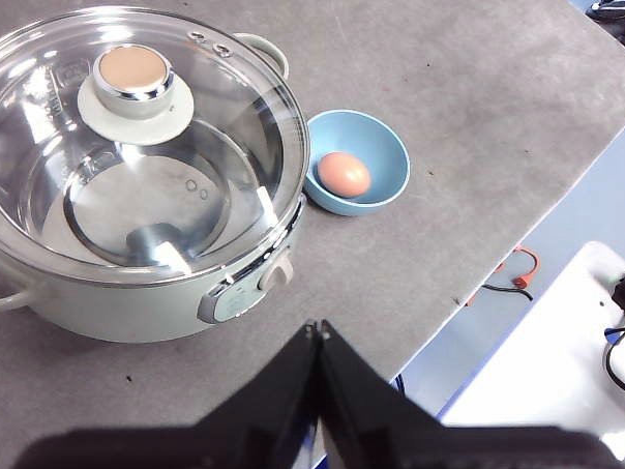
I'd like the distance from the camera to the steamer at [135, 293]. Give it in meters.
About 0.287m.
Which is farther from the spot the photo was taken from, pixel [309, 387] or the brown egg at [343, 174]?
That would be the brown egg at [343, 174].
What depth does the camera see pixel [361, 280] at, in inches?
About 18.5in.
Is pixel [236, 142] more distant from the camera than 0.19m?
Yes.
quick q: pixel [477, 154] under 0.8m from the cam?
Yes.
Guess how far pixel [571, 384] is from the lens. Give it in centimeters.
The camera is 49.6cm from pixel [571, 384].
